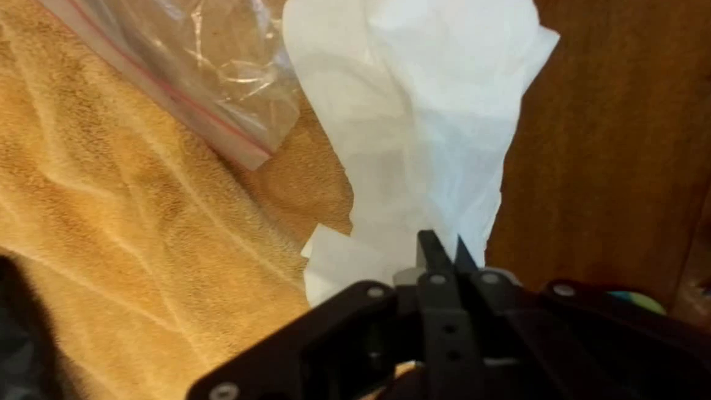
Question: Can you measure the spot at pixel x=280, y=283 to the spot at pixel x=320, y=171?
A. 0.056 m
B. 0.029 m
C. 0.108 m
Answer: C. 0.108 m

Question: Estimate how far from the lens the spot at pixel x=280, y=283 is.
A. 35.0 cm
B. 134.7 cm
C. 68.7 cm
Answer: A. 35.0 cm

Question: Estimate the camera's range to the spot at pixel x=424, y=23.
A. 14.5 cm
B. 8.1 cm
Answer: A. 14.5 cm

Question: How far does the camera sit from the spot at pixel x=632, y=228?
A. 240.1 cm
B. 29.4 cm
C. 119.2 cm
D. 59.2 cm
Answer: B. 29.4 cm

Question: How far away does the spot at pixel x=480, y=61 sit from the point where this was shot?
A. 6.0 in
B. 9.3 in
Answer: A. 6.0 in

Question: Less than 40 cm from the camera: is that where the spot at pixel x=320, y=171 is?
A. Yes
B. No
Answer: A. Yes

